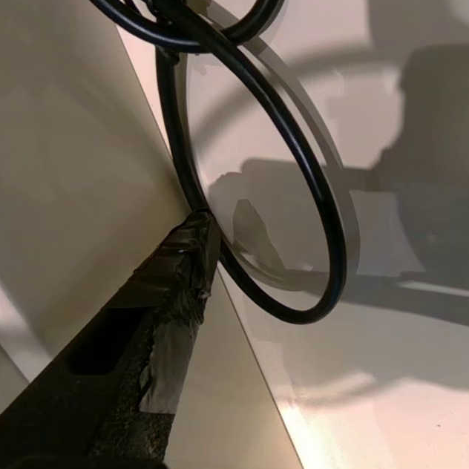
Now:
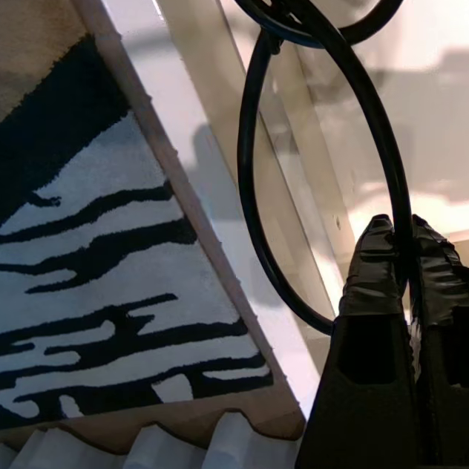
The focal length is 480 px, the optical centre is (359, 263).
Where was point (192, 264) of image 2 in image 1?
hidden
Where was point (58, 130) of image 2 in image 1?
hidden
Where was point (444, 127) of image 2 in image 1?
[452, 359]
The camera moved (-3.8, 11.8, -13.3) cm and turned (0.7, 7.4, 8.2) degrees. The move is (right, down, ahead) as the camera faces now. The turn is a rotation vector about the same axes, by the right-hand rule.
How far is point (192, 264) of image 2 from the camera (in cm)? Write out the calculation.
Match in image 1: hidden, so can't triangulate
Depth ≈ 71.2 cm
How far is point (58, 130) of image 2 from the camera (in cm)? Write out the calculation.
Match in image 1: hidden, so can't triangulate
Depth ≈ 60.6 cm
